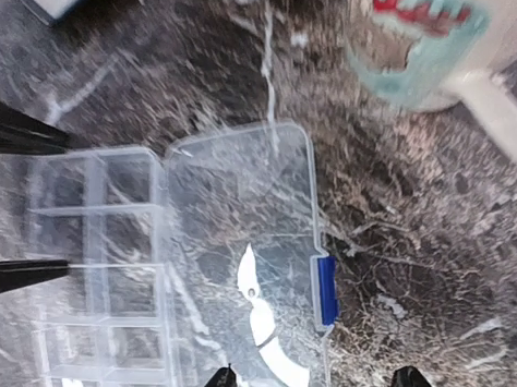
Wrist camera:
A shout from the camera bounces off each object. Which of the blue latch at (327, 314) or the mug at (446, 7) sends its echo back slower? the blue latch
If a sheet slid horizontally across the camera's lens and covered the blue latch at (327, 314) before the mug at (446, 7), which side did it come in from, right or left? left
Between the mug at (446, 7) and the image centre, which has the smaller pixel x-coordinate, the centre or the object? the centre
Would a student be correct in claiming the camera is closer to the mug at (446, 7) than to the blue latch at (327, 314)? yes
